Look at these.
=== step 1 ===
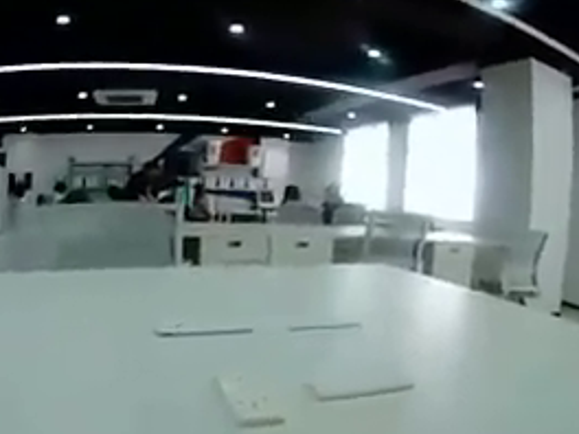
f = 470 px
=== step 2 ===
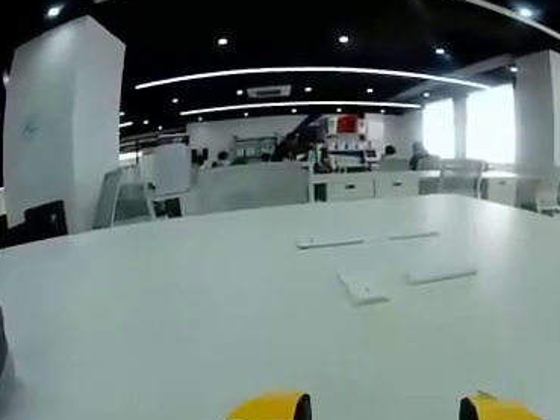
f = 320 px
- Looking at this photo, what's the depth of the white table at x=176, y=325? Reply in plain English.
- Looks like 0.34m.
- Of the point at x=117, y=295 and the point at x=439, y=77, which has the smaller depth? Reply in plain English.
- That would be the point at x=117, y=295.
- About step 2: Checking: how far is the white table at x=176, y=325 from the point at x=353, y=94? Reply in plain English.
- About 5.98m.
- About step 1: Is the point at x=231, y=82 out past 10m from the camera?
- No.
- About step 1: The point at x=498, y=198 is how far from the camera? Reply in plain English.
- Roughly 4.37m.
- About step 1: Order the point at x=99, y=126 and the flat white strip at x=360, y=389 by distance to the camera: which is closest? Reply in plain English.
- It looks like the flat white strip at x=360, y=389 is nearer.
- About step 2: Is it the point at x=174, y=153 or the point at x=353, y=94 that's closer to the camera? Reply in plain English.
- The point at x=174, y=153 is closer to the camera.
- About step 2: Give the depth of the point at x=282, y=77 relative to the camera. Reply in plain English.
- It's about 5.47m away.
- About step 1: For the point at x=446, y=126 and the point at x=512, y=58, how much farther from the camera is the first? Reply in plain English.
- That's about 1.60m.
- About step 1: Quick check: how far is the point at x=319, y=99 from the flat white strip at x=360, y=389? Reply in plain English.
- That's roughly 5.83m.
